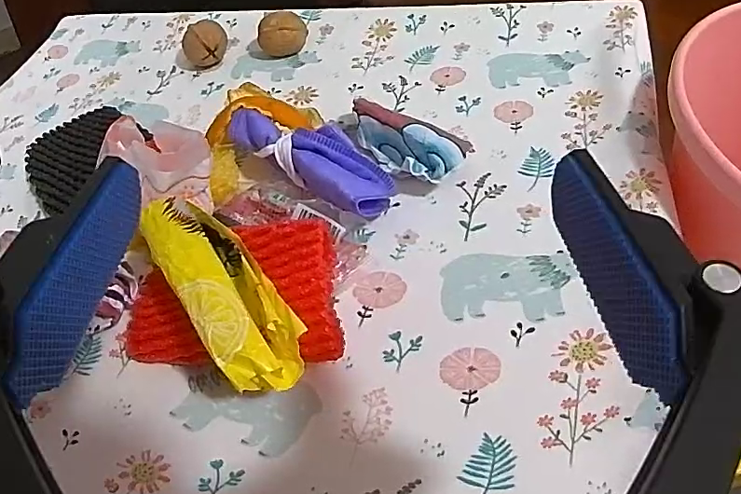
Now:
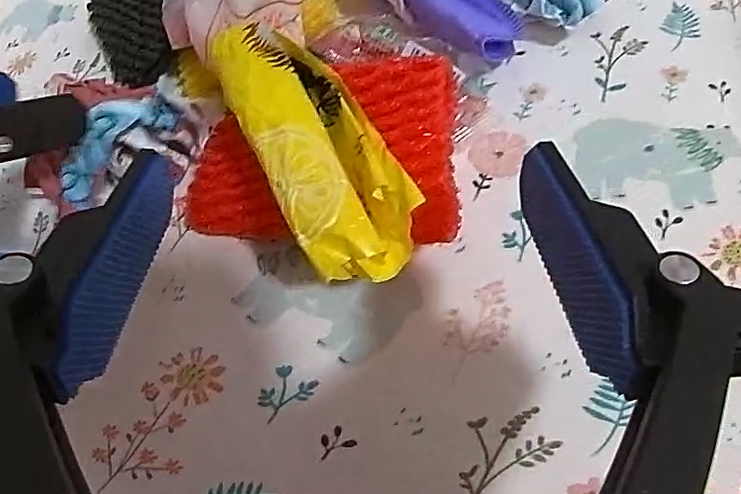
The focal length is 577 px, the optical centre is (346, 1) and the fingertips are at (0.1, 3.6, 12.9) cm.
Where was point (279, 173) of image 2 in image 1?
[197, 314]
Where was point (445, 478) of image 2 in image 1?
out of view
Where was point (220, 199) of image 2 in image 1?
[154, 335]
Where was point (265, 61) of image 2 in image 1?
[181, 229]
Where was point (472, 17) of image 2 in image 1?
[349, 181]
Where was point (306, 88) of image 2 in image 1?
[214, 247]
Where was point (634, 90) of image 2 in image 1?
[493, 229]
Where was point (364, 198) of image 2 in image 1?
[262, 330]
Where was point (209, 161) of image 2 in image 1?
[142, 306]
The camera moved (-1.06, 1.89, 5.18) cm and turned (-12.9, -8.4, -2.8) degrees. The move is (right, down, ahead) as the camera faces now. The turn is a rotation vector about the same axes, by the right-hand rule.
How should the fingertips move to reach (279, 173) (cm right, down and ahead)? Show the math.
Match in image 1: (197, 314)
Lens distortion: too large to triangulate
Depth ≈ 14.7 cm
Right of the camera ≈ -1.8 cm
Down from the camera ≈ 4.6 cm
From the fingertips = (right, down, depth) - fingertips = (-1.8, 4.6, 14.7) - (0.1, 3.6, 12.9) = (-1.9, 1.0, 1.8) cm
Between the fingers? maybe
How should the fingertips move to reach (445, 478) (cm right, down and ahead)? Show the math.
Match in image 1: out of view, so can't triangulate
Depth ≈ 10.9 cm
Right of the camera ≈ 2.6 cm
Down from the camera ≈ 12.3 cm
From the fingertips = (right, down, depth) - fingertips = (2.6, 12.3, 10.9) - (0.1, 3.6, 12.9) = (2.5, 8.7, -2.0) cm
Between the fingers? no
